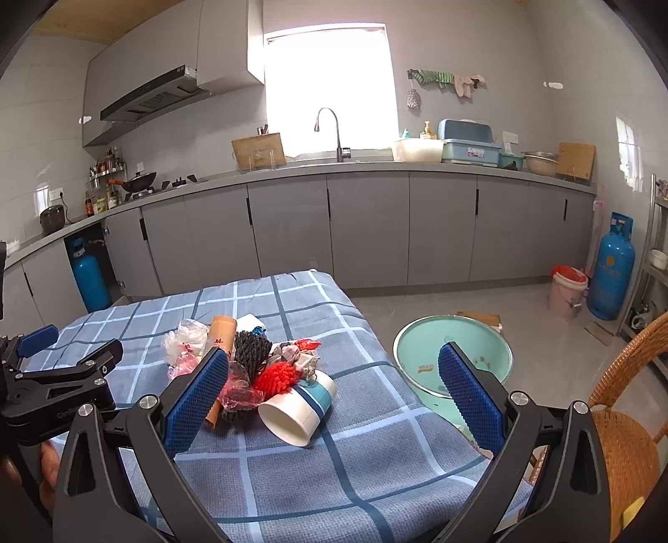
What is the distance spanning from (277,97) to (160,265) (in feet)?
4.708

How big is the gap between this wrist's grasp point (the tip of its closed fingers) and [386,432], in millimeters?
217

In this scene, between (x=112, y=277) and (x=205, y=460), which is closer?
(x=205, y=460)

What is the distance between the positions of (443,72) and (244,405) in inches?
86.21

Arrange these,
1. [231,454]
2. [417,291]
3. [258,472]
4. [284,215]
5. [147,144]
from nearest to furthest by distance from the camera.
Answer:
[258,472]
[231,454]
[284,215]
[417,291]
[147,144]

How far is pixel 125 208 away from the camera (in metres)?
1.313

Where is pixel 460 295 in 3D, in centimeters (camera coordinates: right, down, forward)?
(80.1, 13.4, 144.4)

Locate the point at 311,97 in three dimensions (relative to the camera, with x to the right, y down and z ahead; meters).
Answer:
(-0.137, -1.250, 1.521)

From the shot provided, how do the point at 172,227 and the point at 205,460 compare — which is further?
the point at 172,227

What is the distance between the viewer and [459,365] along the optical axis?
0.090 meters

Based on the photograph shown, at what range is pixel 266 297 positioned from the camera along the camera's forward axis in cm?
61.1

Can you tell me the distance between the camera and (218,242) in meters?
1.404

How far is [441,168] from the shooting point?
1168mm

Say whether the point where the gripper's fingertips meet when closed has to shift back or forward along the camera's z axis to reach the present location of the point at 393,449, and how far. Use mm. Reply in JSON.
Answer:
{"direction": "forward", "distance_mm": 117}

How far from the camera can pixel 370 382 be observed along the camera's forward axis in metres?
0.342

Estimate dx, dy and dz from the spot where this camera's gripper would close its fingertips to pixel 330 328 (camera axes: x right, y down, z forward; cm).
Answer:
(-0.1, 6.4, 34.4)

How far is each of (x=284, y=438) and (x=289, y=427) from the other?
0.026 m

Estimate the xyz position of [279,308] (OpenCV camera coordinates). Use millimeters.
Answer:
(-113, 76, 556)

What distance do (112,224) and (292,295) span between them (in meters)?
1.728

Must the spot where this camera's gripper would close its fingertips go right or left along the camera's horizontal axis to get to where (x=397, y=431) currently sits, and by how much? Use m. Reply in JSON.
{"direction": "right", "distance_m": 0.081}

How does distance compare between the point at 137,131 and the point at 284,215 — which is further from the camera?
the point at 137,131

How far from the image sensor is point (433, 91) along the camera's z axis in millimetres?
1433

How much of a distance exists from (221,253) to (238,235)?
0.164 metres

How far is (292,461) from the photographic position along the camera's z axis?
23.4 cm

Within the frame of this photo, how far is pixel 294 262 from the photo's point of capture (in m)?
1.440

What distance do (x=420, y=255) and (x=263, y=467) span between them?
1.339 meters

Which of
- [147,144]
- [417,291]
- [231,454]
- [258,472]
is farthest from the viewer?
[147,144]
